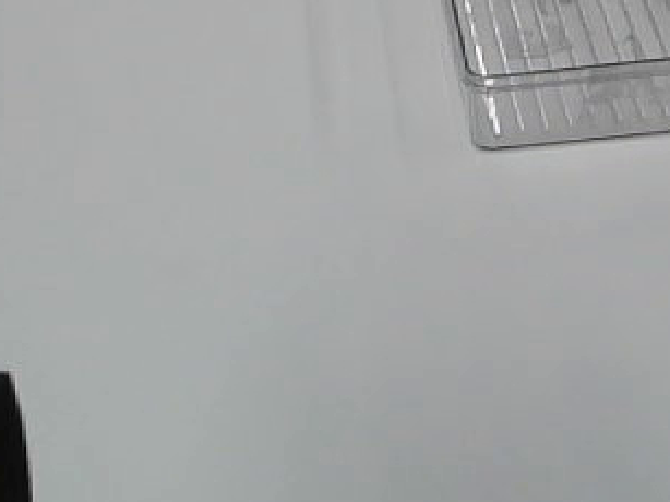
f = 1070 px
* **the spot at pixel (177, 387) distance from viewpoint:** 40.8 centimeters
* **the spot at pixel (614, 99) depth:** 44.8 centimeters
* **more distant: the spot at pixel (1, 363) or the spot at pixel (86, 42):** the spot at pixel (86, 42)
